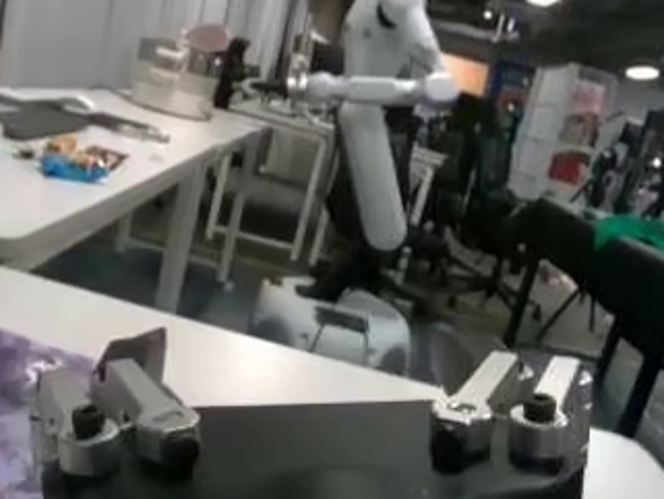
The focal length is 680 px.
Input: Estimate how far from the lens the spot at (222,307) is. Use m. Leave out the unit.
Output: 2.78
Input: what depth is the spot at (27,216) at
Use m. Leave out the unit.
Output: 0.76
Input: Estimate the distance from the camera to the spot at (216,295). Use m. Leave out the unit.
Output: 2.92
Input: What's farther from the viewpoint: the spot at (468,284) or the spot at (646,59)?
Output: spot at (646,59)
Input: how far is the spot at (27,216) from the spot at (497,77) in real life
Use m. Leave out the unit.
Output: 6.01
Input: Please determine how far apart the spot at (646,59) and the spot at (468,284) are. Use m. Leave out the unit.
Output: 3.46
